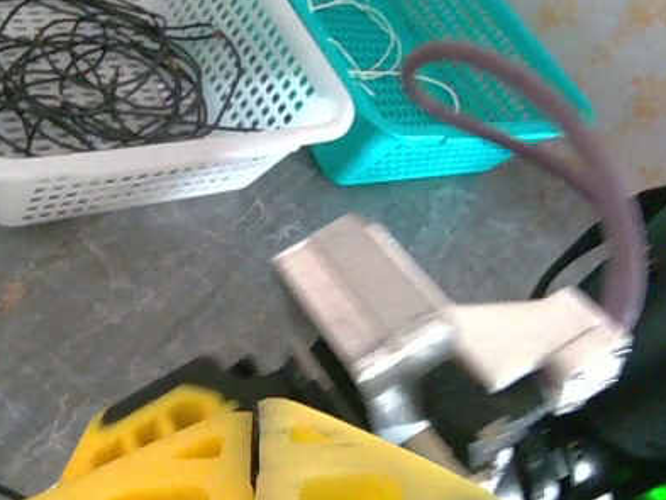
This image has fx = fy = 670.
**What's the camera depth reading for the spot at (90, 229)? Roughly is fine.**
~43 cm

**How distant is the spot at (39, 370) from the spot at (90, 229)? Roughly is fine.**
~10 cm

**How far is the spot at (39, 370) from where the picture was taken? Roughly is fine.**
~36 cm

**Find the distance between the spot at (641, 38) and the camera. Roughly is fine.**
~69 cm

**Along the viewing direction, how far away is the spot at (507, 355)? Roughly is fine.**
~14 cm

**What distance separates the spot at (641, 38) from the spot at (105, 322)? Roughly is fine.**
~59 cm

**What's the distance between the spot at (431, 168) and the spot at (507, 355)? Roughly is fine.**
~46 cm

